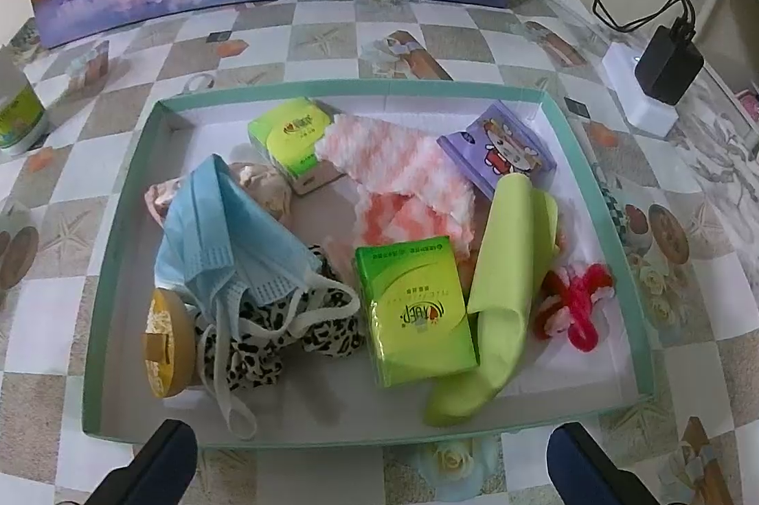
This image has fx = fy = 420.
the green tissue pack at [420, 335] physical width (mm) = 46
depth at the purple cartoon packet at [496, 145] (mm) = 219
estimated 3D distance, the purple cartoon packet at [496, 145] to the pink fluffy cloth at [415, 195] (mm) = 59
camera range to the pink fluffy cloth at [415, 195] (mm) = 210
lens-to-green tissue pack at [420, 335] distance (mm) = 185
